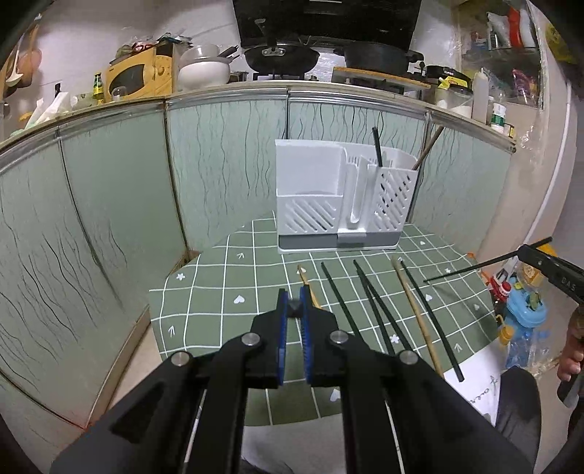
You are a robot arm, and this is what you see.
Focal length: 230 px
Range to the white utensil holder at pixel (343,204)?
Somewhere near 0.358m.

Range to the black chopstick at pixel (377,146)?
Somewhere near 0.282m.

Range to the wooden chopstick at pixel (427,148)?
Somewhere near 0.289m.

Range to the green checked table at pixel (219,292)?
Somewhere near 0.309m.

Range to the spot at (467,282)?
Somewhere near 0.337m.

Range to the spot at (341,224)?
Somewhere near 0.380m.

